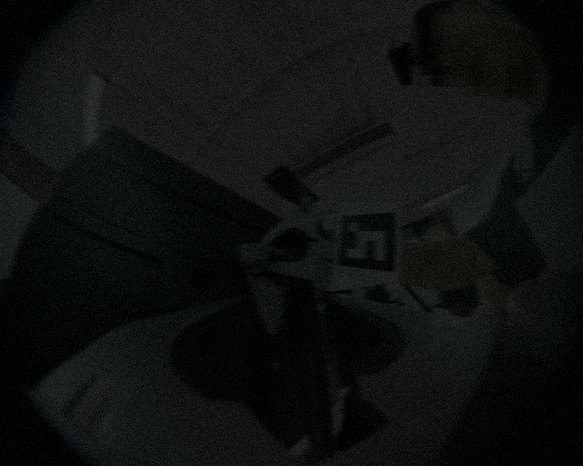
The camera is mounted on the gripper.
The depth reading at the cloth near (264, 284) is 0.202 m.
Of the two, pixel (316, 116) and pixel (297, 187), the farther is pixel (316, 116).
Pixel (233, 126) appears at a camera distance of 1.136 m.
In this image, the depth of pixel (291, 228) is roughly 0.194 m.
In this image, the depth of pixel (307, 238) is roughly 0.181 m.
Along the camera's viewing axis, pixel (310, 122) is 1.177 m out.
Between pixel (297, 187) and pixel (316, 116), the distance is 1.134 m.
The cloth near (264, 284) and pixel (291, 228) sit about 0.095 m from each other.
